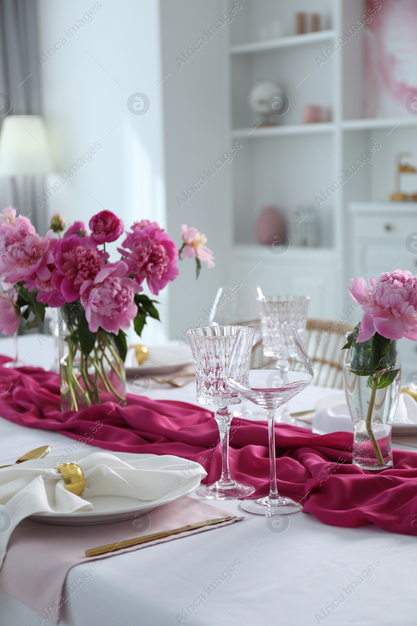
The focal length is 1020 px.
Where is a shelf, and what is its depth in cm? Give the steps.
Pixel: (282, 42)
Edges: (229, 50), (335, 34)
Apparent size = sqrt((335 - 229)^2 + (50 - 34)^2) = 107 px
Real size ≈ 42.2 cm
Depth = focal length * real size / apparent size = 1020 * 42.2 / 107 = 402.3 cm
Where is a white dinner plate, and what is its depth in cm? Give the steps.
Pixel: (112, 503)
Edges: (29, 518), (199, 482)
Apparent size = sqrt((199 - 29)^2 + (518 - 482)^2) = 174 px
Real size ≈ 21.2 cm
Depth = focal length * real size / apparent size = 1020 * 21.2 / 174 = 124.3 cm
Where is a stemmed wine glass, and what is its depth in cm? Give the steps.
Pixel: (271, 393)
Edges: (269, 515), (271, 324)
Apparent size = sqrt((271 - 269)^2 + (515 - 324)^2) = 191 px
Real size ≈ 24.3 cm
Depth = focal length * real size / apparent size = 1020 * 24.3 / 191 = 129.8 cm
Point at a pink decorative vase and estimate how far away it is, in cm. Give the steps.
Pixel: (269, 224)
Edges: (261, 243), (276, 207)
Apparent size = sqrt((276 - 261)^2 + (243 - 207)^2) = 39 px
Real size ≈ 16.4 cm
Depth = focal length * real size / apparent size = 1020 * 16.4 / 39 = 428.9 cm
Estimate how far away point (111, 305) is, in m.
1.597
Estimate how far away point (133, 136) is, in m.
4.225
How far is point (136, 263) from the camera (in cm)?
165.4
